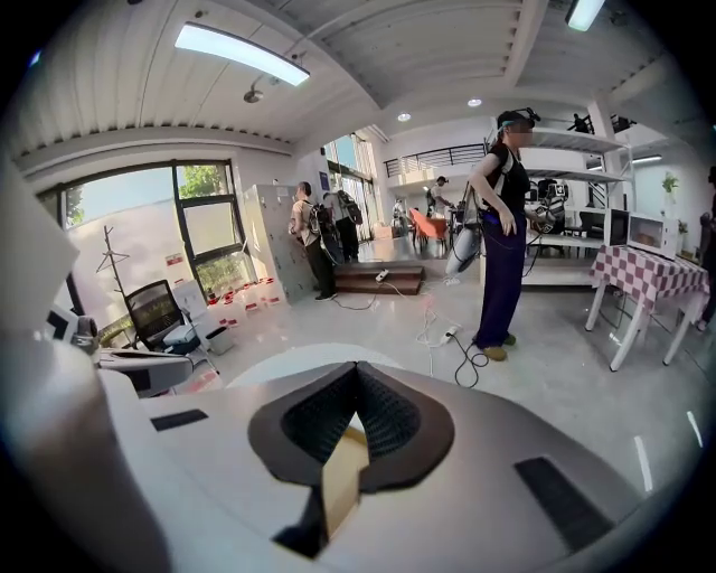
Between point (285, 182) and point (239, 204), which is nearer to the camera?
point (239, 204)

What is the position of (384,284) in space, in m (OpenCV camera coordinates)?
(0.331, 0.008, 2.394)

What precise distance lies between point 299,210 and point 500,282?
2263 mm

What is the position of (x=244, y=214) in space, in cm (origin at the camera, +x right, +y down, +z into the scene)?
(-184.7, -110.9, 225.2)

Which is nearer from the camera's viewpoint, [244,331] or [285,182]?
[244,331]

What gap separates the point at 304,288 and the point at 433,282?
2.061 metres

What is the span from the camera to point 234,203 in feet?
7.318

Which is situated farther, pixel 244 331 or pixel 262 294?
pixel 262 294

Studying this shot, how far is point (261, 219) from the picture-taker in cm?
207.2

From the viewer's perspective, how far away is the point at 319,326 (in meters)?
1.825

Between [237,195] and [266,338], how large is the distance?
7.594 ft

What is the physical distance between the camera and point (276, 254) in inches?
90.22

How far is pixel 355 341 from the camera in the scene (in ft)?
4.892

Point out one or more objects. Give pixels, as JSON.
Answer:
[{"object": "container", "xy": [341, 476]}]

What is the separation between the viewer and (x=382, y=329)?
62.71 inches

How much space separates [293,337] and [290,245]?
4.847 ft

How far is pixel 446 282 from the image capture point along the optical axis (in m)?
2.302

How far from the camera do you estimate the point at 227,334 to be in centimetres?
157.3
